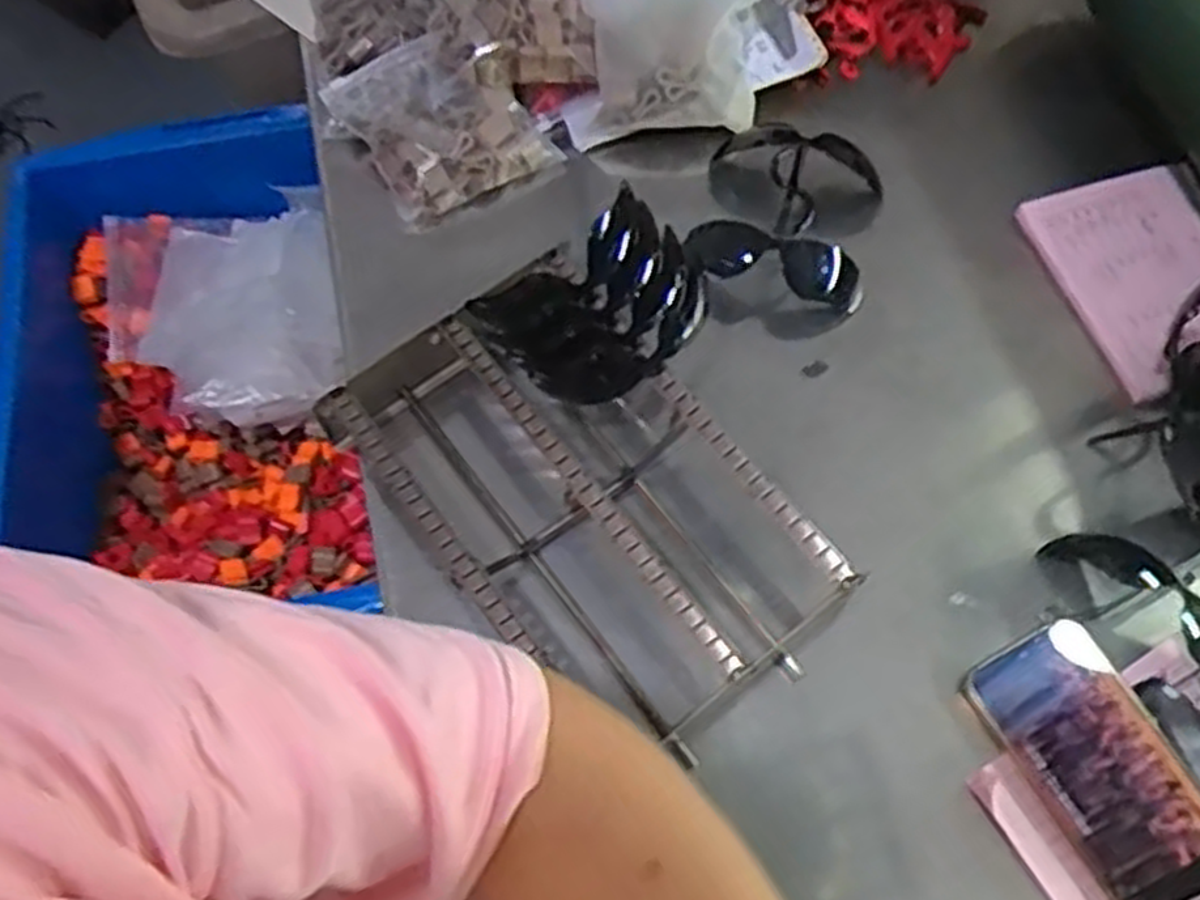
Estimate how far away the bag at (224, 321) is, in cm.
95.5
